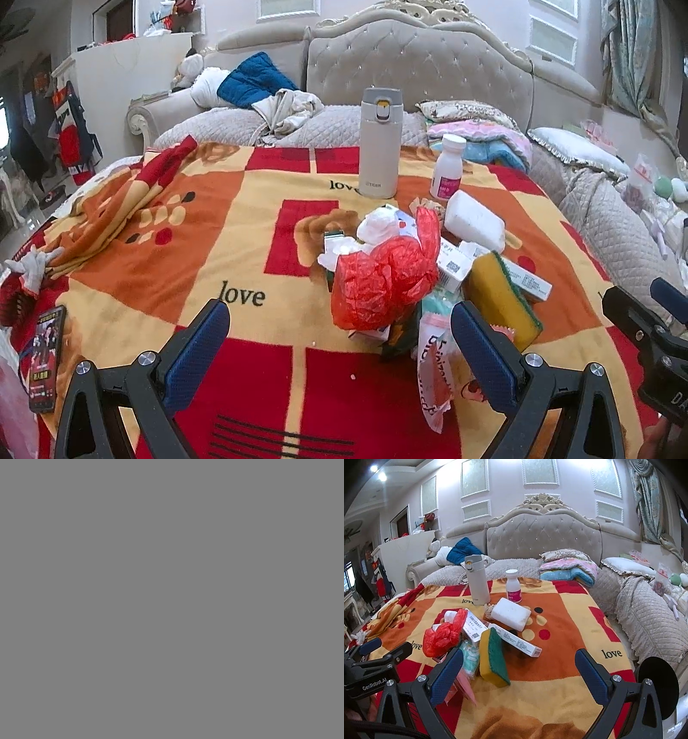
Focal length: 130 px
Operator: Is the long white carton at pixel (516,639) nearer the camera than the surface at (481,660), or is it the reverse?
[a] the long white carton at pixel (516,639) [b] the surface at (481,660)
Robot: b
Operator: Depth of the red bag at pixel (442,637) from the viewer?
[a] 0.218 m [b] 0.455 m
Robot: a
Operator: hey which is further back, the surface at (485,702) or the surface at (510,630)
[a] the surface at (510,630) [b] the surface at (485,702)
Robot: a
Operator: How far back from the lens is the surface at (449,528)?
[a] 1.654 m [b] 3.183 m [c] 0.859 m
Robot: a
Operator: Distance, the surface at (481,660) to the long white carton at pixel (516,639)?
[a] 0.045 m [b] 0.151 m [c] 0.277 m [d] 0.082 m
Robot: d
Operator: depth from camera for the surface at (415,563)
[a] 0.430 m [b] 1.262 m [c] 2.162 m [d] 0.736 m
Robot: b
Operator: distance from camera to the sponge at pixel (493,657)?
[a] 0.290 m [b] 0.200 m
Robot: b
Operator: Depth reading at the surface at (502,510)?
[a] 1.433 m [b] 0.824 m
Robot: a
